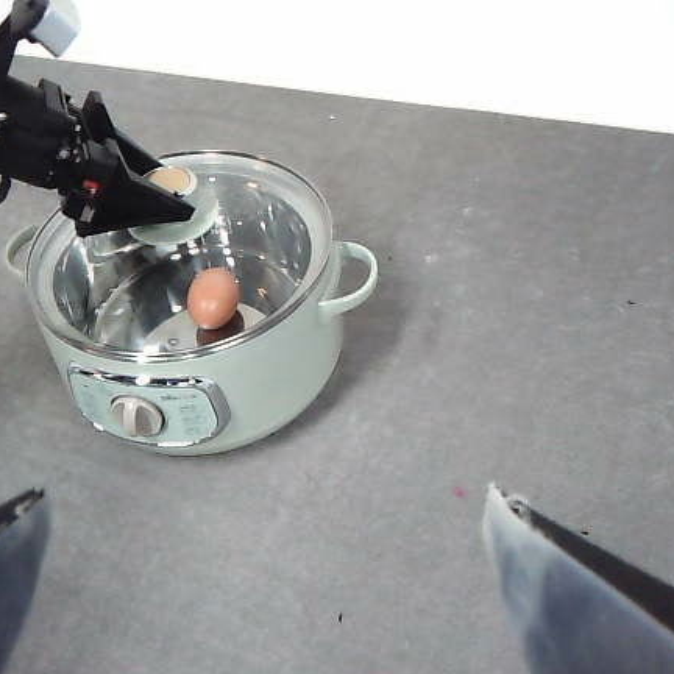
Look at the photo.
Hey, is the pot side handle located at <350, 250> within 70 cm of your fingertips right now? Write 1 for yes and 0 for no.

1

